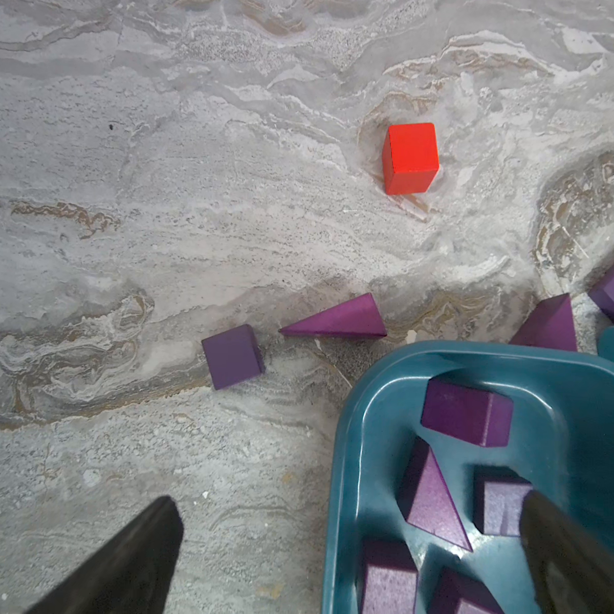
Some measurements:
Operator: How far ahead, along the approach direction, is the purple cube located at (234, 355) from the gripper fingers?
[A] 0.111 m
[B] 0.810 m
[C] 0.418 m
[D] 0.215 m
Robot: A
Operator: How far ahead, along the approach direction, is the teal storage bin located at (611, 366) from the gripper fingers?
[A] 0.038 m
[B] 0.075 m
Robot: B
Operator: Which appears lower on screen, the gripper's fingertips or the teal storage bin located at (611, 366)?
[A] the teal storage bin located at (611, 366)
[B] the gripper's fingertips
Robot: B
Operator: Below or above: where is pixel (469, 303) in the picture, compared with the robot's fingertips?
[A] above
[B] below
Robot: A
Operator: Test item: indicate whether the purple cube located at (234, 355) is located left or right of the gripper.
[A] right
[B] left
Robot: B
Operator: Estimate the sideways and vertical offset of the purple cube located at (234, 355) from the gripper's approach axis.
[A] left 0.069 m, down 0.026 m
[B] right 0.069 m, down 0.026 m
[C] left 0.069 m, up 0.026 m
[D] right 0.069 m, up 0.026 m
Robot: A
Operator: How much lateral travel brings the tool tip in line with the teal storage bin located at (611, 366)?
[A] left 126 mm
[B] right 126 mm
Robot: B
